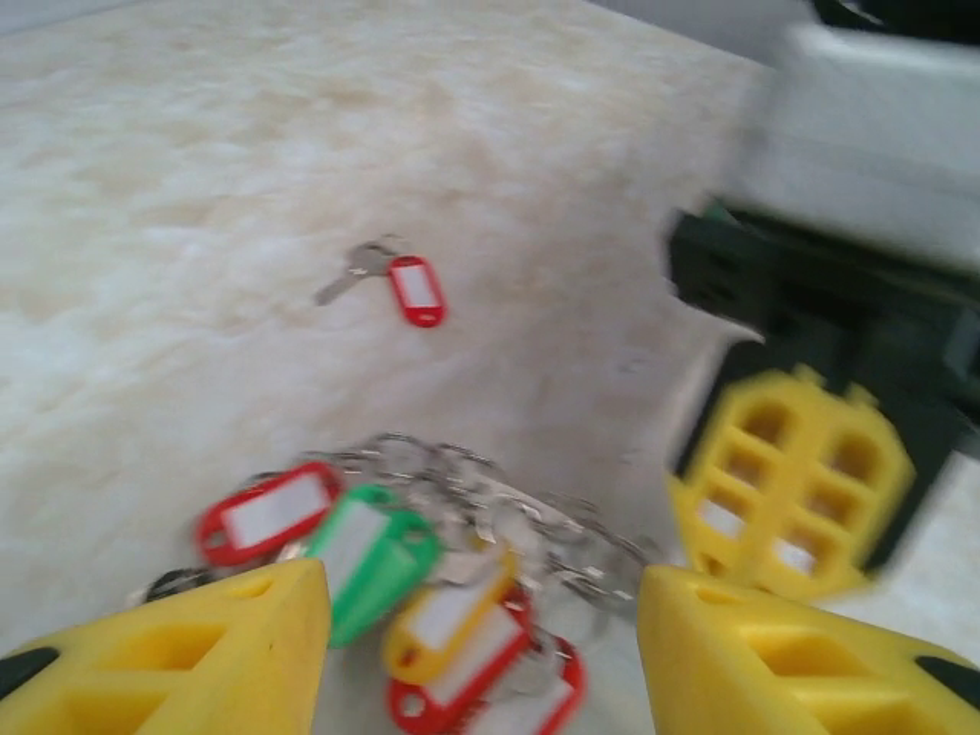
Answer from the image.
Prompt: What forward advance puts the fingertips level with the red tag at (414, 276)? A rough figure will do.
Response: About 9 in.

Prompt: What forward advance puts the fingertips level with the red-tagged key at (242, 529)? A rough figure will do.
Response: About 3 in.

Prompt: does the gripper need to shift left to line up with the red-tagged key at (242, 529)
Response: Yes.

Prompt: Relative to the gripper, is the red tag at (414, 276) on the left?
Response: Yes.

